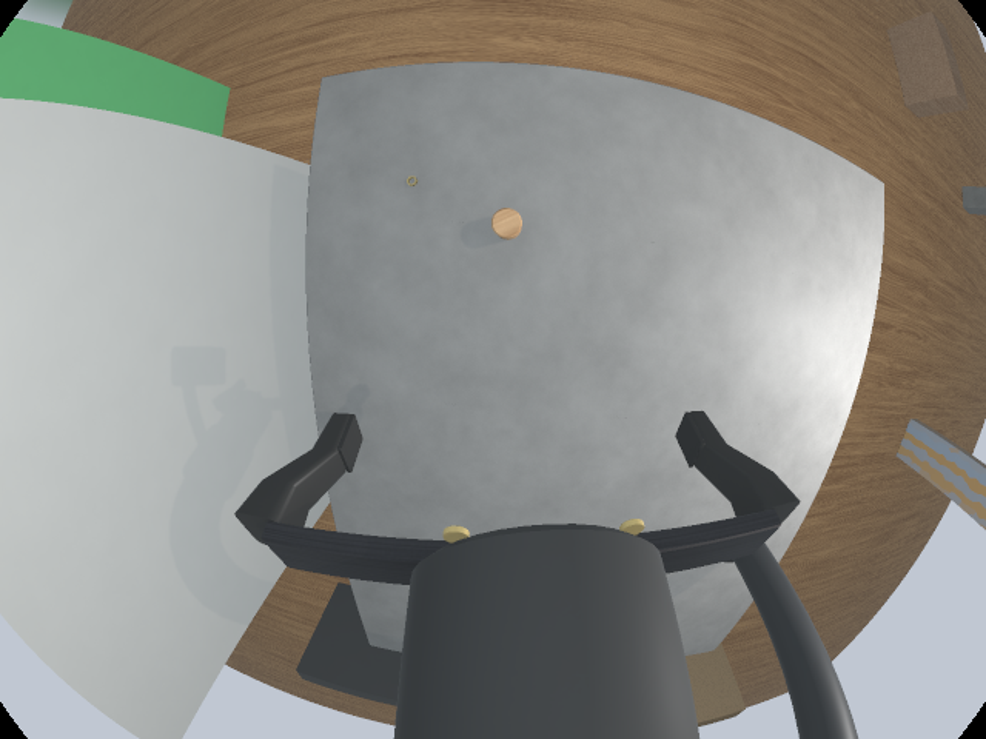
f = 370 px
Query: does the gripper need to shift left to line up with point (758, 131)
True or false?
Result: False
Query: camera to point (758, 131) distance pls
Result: ~27.9 centimetres
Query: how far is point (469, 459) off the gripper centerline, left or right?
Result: Left: 3.8 centimetres
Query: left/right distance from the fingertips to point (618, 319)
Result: Right: 11.8 centimetres
